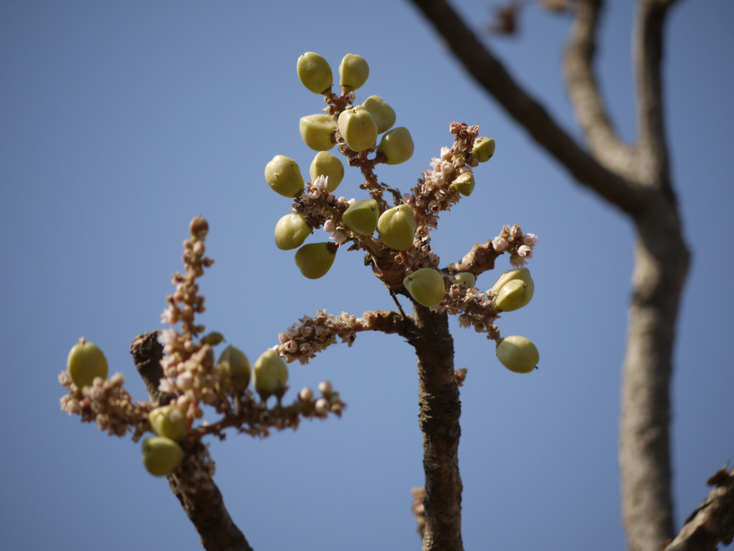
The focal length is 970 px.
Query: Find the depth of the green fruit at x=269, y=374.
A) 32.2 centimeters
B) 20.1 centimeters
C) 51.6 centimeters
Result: A)
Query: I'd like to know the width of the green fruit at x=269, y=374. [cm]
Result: 1.2 centimeters
